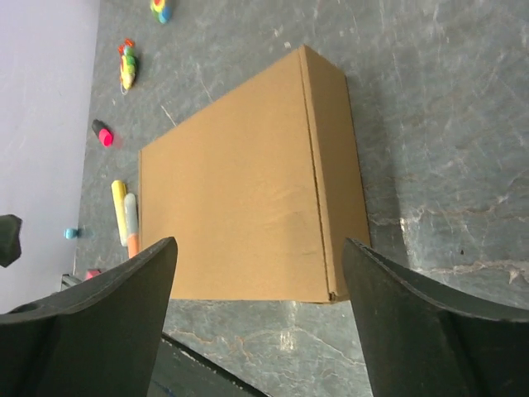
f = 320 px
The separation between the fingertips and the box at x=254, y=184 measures 11.5 centimeters.
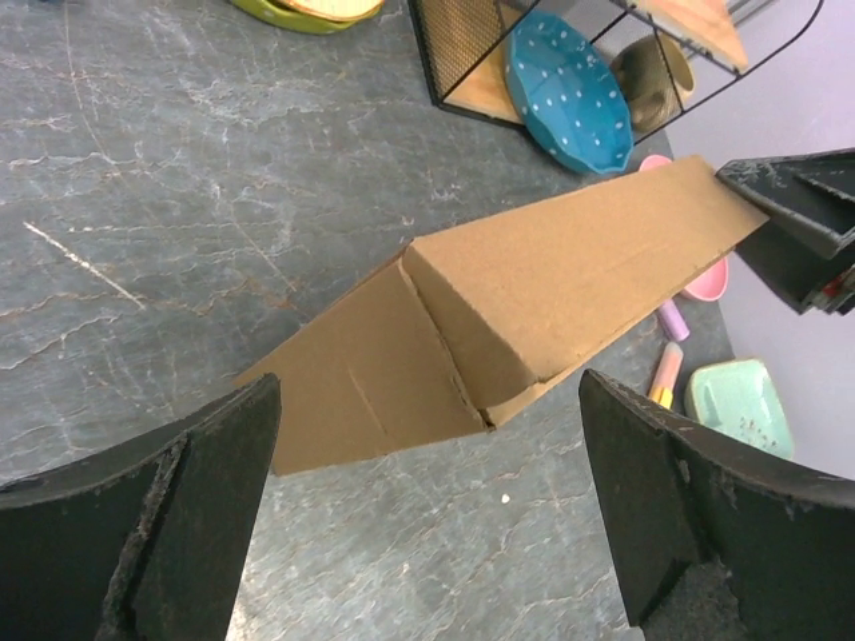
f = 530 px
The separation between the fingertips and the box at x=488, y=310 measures 2.8 centimeters.
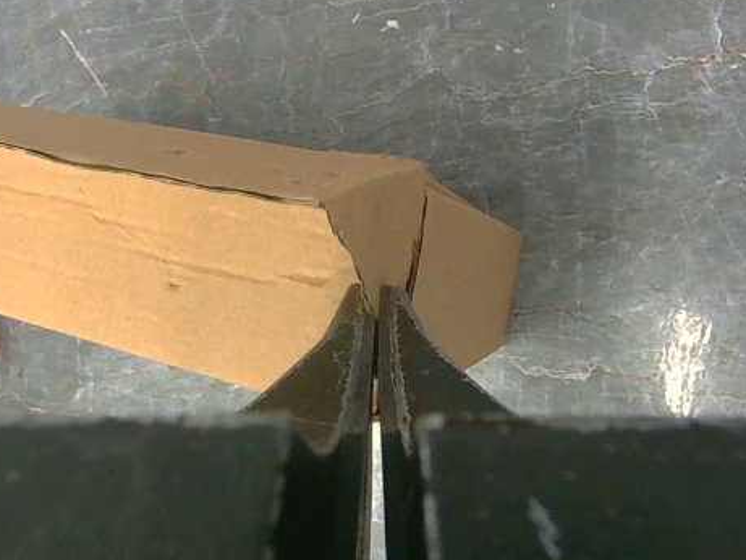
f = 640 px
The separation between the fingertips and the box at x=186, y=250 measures 6.3 centimeters.
